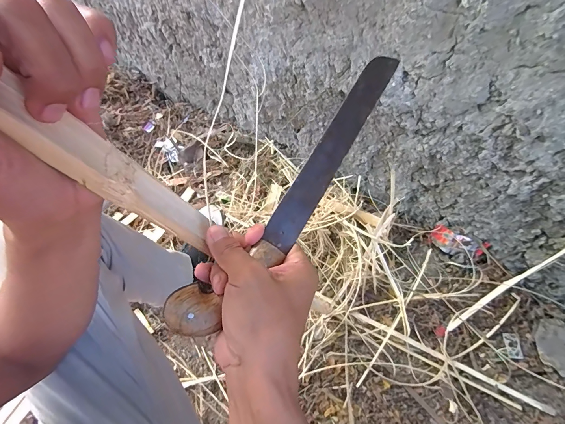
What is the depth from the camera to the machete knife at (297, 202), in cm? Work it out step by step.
Opposite edges: (399, 62), (170, 330)
Actual size parallel to the image plane ~ 31.3 cm
Apparent size = sqrt((399 - 170)**2 + (330 - 62)**2) = 353 px
Focal length ~ 310 px
Distance from the camera = focal length * actual size / apparent size = 310 * 31.3 / 353 = 27.5 cm
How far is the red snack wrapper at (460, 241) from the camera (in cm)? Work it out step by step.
Opposite edges: (430, 232), (483, 254)
Actual size parallel to the image plane ~ 13.8 cm
Apparent size = sqrt((483 - 430)**2 + (254 - 232)**2) = 57 px
Distance from the camera = focal length * actual size / apparent size = 310 * 13.8 / 57 = 75.1 cm
